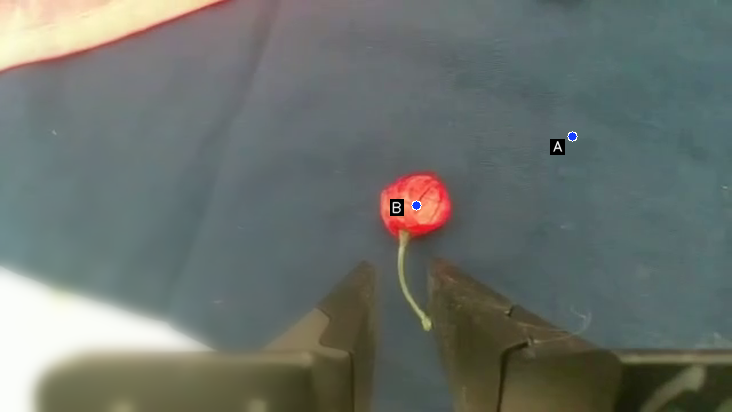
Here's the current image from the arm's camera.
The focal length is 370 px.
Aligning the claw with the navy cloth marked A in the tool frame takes 2.3 inches to the right and 1.4 inches up.
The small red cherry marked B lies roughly 0.8 inches from the fingertips.
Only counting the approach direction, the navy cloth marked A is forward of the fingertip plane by 1.1 inches.
